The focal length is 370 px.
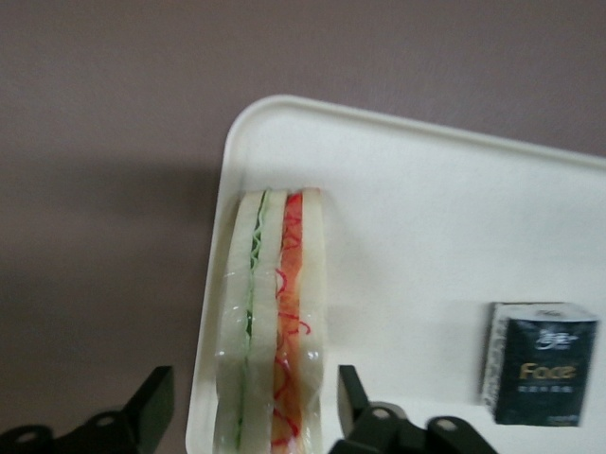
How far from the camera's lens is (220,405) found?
162 mm

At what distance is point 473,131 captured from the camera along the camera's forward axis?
0.739ft

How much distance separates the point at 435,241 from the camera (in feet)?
0.775

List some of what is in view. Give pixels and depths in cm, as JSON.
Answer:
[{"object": "tray", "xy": [454, 237], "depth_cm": 23.6}]

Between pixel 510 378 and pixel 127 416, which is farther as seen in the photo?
pixel 510 378

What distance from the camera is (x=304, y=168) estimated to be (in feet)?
0.751

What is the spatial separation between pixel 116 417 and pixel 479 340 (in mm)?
223

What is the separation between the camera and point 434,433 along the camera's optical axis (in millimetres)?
100

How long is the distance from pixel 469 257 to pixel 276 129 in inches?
5.85

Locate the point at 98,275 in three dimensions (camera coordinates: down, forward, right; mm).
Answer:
(29, 241, -137)

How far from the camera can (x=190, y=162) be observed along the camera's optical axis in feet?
0.752

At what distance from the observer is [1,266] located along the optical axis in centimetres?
24.1

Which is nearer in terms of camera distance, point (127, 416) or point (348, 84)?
point (127, 416)

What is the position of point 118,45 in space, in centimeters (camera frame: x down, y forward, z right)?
(-11.1, 21.8, -11.2)

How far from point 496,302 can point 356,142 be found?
0.141 meters

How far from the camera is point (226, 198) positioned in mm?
230

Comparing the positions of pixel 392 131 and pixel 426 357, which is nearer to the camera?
pixel 392 131

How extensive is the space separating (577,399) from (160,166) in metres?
0.296
